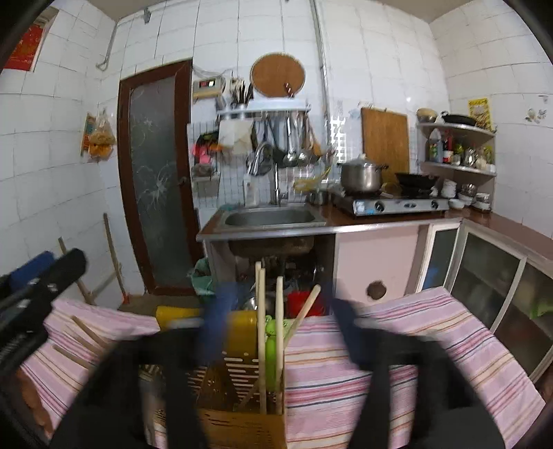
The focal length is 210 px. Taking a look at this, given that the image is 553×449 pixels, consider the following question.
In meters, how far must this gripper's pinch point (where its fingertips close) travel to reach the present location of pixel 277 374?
0.088

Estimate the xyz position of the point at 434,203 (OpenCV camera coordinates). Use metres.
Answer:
(0.919, -0.139, 0.990)

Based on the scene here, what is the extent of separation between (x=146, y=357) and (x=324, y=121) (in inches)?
58.44

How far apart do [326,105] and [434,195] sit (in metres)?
0.963

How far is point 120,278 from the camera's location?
145.6cm

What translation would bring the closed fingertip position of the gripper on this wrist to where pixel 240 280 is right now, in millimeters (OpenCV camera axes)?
(-246, 322, 1264)

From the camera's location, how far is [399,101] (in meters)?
1.255

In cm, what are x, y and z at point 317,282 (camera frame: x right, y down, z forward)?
(24.0, 32.8, 121.5)

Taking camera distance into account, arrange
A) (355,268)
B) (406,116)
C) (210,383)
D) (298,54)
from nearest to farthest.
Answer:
1. (210,383)
2. (355,268)
3. (298,54)
4. (406,116)

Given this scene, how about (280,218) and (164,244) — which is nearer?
(280,218)

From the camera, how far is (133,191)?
133.9cm

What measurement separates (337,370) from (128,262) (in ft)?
6.089

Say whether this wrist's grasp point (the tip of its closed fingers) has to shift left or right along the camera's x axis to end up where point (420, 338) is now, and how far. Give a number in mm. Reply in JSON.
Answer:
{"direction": "right", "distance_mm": 61}

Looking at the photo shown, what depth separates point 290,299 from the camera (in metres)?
1.180

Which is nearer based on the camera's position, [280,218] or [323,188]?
[280,218]

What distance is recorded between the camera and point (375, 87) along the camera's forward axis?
1.220m

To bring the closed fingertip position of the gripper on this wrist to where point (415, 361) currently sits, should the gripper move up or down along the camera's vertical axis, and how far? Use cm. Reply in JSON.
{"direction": "down", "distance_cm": 1.8}

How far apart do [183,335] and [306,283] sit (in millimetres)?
1330

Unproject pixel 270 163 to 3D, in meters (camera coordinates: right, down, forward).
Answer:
(-0.038, -0.381, 1.239)

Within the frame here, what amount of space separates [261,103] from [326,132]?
1.523ft

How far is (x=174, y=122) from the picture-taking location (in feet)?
3.997

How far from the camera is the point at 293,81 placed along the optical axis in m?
1.176

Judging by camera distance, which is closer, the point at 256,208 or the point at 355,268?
the point at 355,268

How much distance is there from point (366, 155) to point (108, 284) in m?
2.232

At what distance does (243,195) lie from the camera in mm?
1385

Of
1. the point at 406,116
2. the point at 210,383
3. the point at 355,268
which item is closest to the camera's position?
the point at 210,383

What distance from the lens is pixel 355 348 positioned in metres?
0.071
